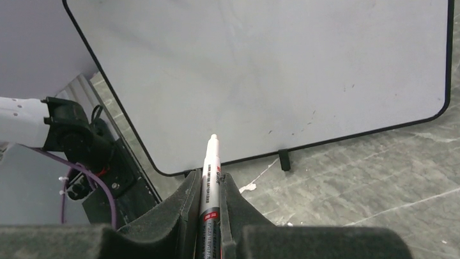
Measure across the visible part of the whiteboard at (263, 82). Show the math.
Real span ≈ 43.2 cm
Edges: (108, 82), (448, 82)
Apparent span = 448 - 108 = 340 px
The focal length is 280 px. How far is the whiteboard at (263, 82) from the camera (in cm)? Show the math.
Depth = focal length · real span / apparent span = 280 · 43.2 / 340 = 35.6 cm
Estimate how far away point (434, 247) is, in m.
0.311
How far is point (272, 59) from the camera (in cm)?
33.8
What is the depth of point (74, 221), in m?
0.516
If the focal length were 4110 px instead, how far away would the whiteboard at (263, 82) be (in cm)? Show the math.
Depth = focal length · real span / apparent span = 4110 · 43.2 / 340 = 522.2 cm
